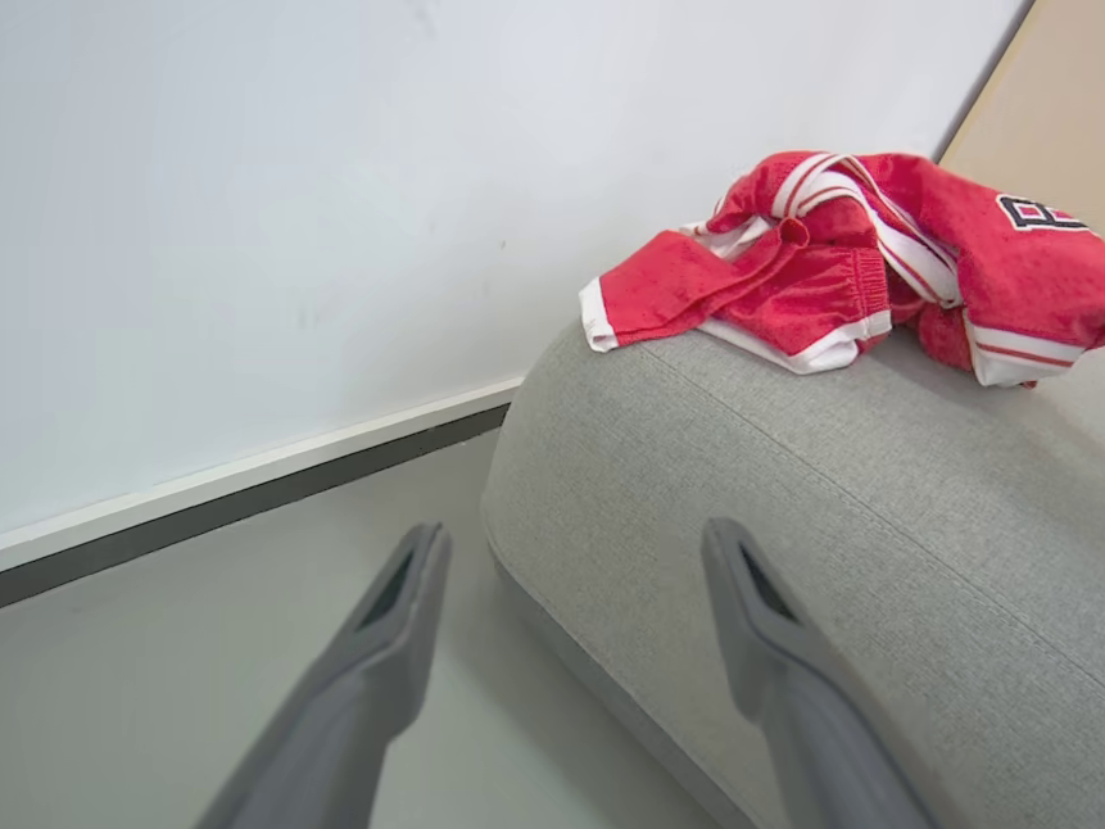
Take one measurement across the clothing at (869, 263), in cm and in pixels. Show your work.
Real size ≈ 13.1 cm
Endpoints: (864, 353), (876, 155)
Size in the image = √((876 − 864)² + (353 − 155)²) = 198 px
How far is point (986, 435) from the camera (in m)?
0.370
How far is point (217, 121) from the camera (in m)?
0.381
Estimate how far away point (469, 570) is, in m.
0.638
